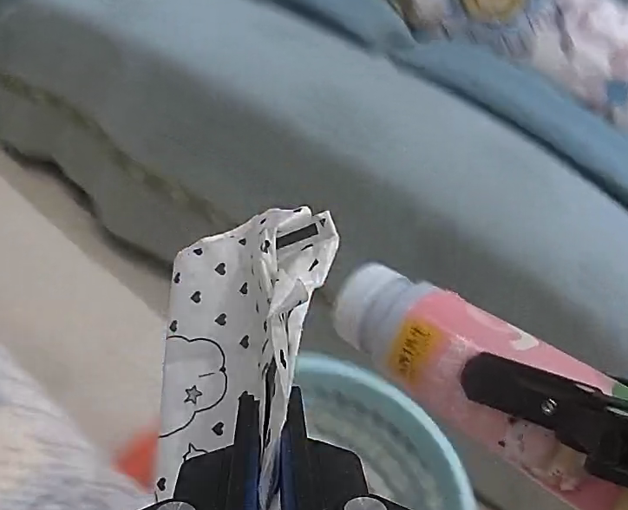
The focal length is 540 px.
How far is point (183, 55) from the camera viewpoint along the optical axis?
76.9 centimetres

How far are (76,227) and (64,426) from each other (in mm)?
787

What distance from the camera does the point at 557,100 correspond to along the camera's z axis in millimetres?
941

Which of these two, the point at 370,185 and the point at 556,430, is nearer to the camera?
the point at 556,430

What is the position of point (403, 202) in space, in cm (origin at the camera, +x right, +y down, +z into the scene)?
(11.5, -6.7, 67.5)

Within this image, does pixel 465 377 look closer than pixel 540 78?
Yes

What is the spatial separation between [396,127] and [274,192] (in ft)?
0.67

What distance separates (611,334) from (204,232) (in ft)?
2.06

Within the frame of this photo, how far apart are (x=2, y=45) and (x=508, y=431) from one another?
1.17 meters

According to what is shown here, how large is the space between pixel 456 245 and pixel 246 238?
55.4 cm

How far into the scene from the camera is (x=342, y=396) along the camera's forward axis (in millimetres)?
497

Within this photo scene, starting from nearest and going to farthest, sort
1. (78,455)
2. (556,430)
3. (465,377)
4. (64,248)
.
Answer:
(556,430) → (465,377) → (78,455) → (64,248)

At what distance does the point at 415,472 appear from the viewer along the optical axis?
474mm

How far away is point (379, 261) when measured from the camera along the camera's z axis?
28.33 inches

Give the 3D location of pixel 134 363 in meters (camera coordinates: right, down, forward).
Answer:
(-0.283, 0.171, 0.798)

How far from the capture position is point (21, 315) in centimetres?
78.2

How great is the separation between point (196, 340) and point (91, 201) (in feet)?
3.15

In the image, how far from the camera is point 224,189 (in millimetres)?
801

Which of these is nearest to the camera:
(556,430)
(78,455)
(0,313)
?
(556,430)

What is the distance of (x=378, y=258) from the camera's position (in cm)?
71.9

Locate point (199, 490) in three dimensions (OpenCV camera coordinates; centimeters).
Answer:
(-2.0, 4.1, 8.6)

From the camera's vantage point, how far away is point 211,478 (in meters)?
0.09

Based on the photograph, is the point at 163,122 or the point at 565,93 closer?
the point at 163,122
